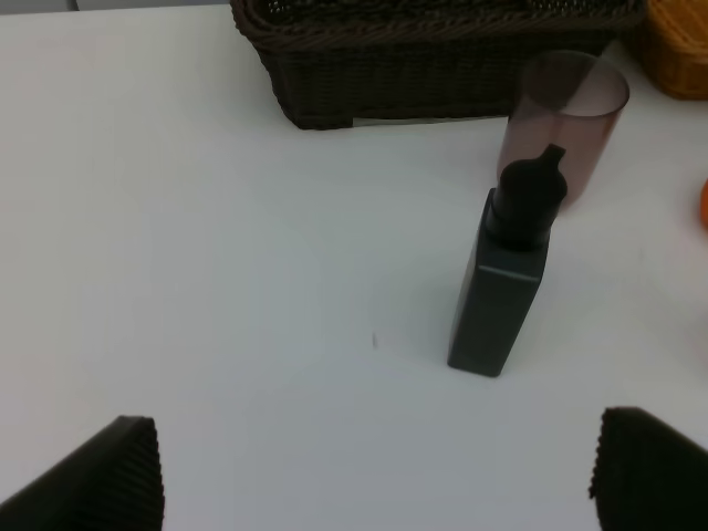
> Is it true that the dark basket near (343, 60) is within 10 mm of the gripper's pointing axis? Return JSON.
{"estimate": false}
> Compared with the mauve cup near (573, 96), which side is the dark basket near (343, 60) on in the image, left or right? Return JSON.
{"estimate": "left"}
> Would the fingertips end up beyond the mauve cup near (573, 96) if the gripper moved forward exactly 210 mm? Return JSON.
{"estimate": false}
